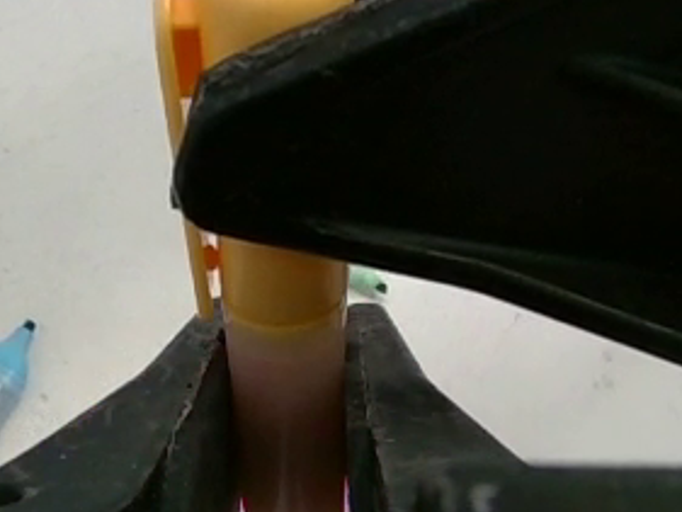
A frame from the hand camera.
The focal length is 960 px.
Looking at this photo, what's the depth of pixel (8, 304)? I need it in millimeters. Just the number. 393
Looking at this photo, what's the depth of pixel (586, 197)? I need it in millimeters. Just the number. 88
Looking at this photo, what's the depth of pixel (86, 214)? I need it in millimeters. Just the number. 427
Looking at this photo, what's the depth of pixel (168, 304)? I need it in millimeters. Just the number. 419
